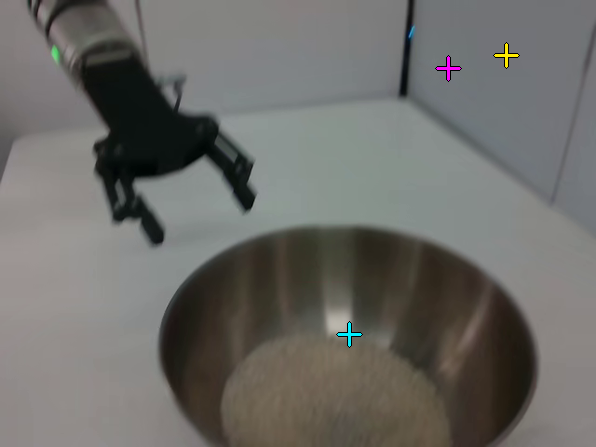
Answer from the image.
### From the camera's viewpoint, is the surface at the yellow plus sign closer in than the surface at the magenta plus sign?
Yes.

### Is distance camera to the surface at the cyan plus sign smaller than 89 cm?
Yes.

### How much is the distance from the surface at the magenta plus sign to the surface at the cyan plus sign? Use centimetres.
~49.6 cm.

